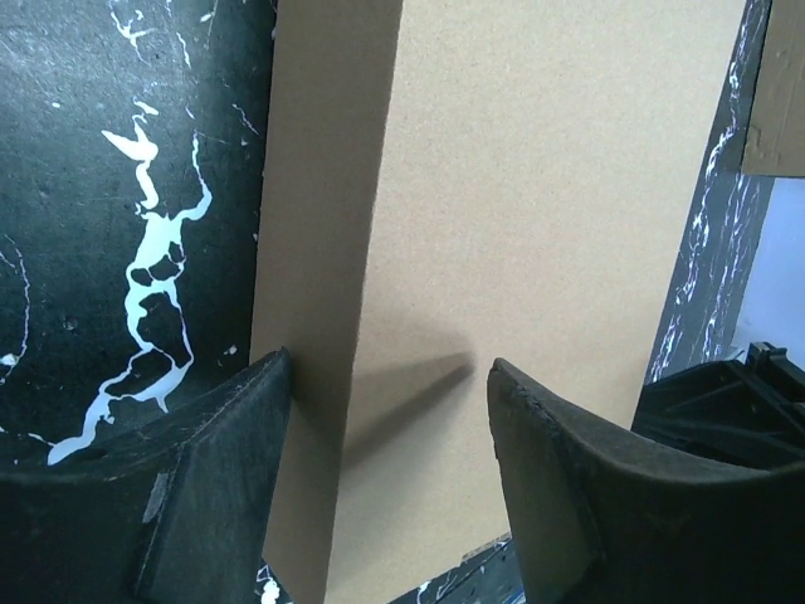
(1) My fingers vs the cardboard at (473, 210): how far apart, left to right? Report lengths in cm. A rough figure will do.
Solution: right 2cm
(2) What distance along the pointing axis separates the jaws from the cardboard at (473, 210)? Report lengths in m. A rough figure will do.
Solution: 0.02m
